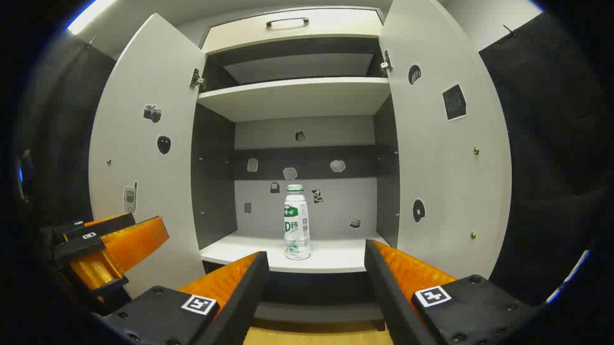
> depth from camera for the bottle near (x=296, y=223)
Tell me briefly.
The z-distance from the camera to the bottle near (x=296, y=223) is 45.1 cm.
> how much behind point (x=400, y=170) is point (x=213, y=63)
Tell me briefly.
Seen from the camera, point (x=213, y=63) lies further off than point (x=400, y=170) by about 7.1 cm.
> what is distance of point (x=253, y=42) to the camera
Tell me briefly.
Point (x=253, y=42) is at a depth of 39.5 cm.
